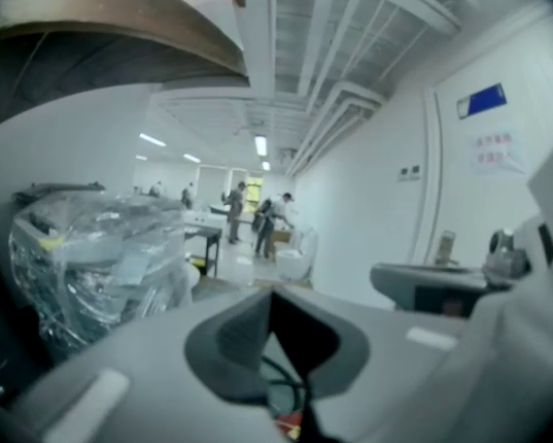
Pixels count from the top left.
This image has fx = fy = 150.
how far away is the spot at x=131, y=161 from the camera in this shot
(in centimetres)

132.0 cm

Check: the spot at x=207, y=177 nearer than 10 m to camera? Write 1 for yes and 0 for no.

1

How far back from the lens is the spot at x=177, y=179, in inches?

141.5 in

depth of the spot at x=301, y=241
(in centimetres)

313.0 cm

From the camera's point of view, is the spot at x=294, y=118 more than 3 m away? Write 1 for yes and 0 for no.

0

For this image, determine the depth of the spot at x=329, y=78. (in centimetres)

125.5 cm

